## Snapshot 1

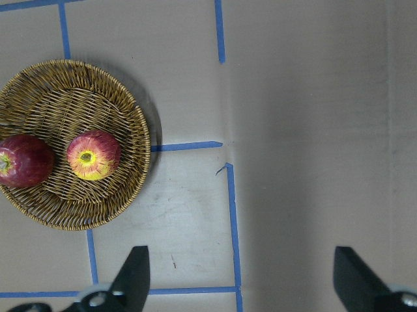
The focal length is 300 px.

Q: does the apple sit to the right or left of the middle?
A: left
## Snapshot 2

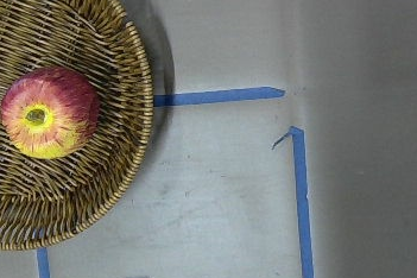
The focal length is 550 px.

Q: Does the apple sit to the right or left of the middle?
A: left
